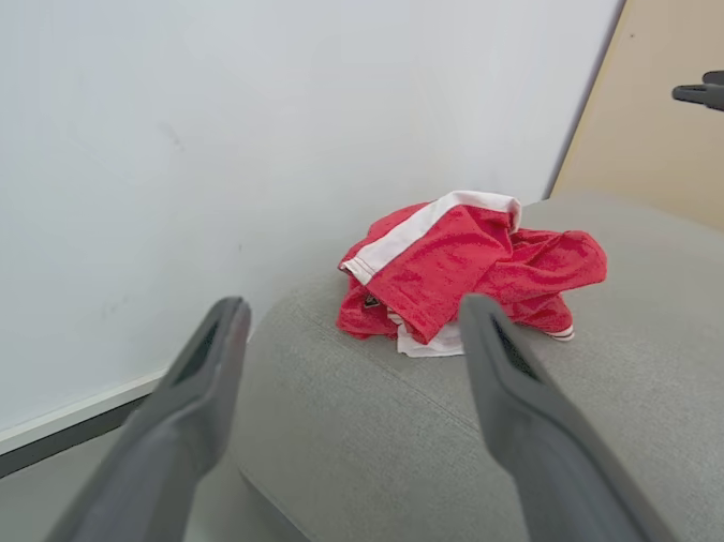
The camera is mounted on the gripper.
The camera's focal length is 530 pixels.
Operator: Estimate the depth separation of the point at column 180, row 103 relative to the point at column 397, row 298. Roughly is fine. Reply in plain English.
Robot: The depth of the point at column 180, row 103 exceeds that of the point at column 397, row 298 by 14 cm.
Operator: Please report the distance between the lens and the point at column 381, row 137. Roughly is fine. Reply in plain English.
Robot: In this image, the depth of the point at column 381, row 137 is roughly 94 cm.
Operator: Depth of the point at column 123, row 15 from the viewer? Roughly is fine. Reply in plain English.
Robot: The distance between the lens and the point at column 123, row 15 is 52 cm.
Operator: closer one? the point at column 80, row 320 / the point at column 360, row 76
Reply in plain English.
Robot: Measured from the camera, the closer of the point at column 80, row 320 and the point at column 360, row 76 is the point at column 80, row 320.
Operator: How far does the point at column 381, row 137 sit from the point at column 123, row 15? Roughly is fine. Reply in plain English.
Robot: The segment joining the point at column 123, row 15 and the point at column 381, row 137 has a length of 51 cm.
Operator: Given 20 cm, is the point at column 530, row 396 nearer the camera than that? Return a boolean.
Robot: true
